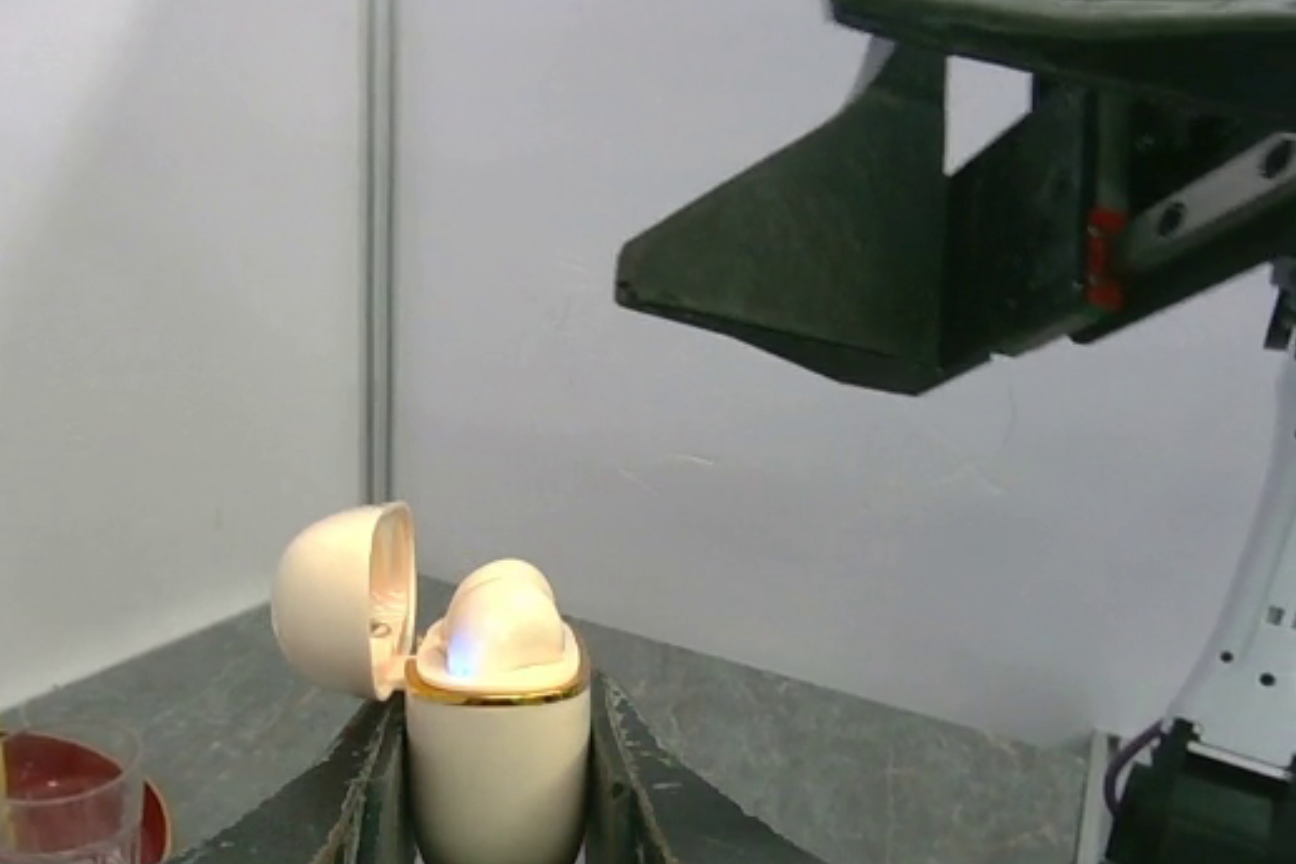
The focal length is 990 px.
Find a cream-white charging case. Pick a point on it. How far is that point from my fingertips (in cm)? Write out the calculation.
Where the fingertips would meet: pixel (505, 703), depth ≈ 14.9 cm
Cream-white charging case: pixel (498, 749), depth ≈ 10.8 cm
Ahead = object depth - fingertip depth = 10.8 - 14.9 = -4.1 cm
Right of the fingertips ≈ 0.0 cm
Down from the fingertips ≈ 0.0 cm
Distance = sqrt(ahead^2 + right^2 + down^2) = sqrt((-4.1)^2 + 0.0^2 + 0.0^2) = 4.1 cm
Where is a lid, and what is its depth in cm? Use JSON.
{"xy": [347, 573], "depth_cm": 11.1}
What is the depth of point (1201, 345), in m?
0.68
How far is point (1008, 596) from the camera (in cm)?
78.6
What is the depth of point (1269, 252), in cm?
16.2
